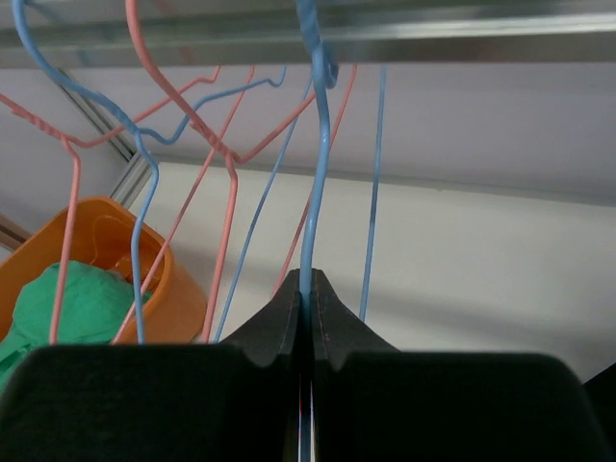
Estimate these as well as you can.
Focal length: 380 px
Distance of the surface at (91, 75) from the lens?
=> 74.5 centimetres
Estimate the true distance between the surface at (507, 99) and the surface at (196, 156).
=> 62.4 centimetres
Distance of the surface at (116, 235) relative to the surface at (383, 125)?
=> 49.7 centimetres
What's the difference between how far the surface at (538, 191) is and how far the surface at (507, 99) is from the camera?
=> 11.3 centimetres
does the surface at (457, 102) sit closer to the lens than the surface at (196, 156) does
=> yes
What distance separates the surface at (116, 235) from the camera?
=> 66.0 centimetres
